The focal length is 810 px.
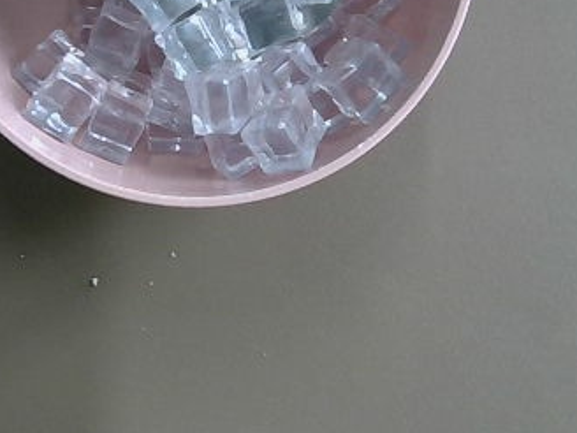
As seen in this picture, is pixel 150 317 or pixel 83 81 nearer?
pixel 83 81

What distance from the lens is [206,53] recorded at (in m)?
0.289

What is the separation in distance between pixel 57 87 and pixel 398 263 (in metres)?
0.170

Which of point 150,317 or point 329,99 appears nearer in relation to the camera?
point 329,99

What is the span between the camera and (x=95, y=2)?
0.335m

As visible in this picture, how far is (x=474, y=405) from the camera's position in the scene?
1.234ft

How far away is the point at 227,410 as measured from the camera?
0.368m

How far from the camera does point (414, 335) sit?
374 millimetres

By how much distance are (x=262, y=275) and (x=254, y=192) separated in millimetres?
100

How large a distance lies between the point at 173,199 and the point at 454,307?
6.30 inches

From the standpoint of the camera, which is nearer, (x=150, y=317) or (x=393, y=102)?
(x=393, y=102)

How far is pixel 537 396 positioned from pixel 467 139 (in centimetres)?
12.0

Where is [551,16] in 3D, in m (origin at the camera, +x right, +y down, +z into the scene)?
(0.121, -0.092, 0.379)

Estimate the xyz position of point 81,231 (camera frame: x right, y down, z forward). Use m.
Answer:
(-0.093, 0.007, 0.363)

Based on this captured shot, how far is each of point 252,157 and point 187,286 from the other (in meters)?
0.093

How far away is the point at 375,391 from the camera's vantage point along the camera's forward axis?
0.373 meters

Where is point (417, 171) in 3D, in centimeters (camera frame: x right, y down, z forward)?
(5.9, -2.1, 37.4)

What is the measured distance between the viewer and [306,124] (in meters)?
0.291

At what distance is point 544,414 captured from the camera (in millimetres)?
378

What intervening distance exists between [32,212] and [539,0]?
0.252 m

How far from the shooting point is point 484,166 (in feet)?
1.235
